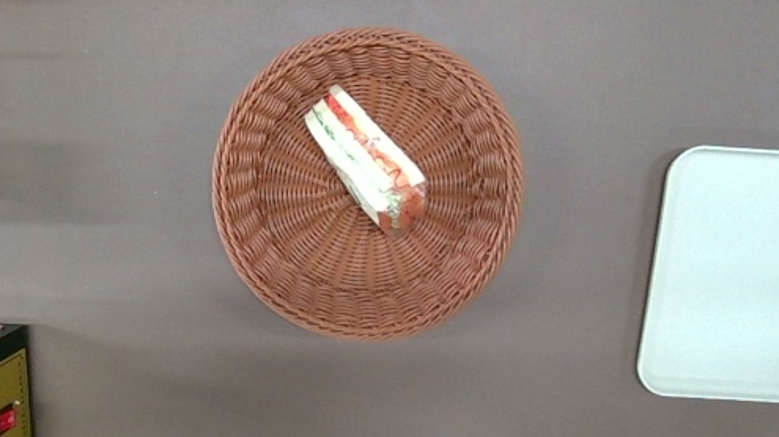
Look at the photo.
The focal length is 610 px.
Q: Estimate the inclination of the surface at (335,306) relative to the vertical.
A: roughly 38 deg
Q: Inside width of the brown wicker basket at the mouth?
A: roughly 275 millimeters
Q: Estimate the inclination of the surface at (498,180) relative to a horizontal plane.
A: roughly 59 deg
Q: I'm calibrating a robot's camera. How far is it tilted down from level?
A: roughly 83 deg
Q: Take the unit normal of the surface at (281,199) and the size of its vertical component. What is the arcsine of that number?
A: roughly 88 deg
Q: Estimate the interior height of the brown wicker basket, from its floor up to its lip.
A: roughly 45 millimeters
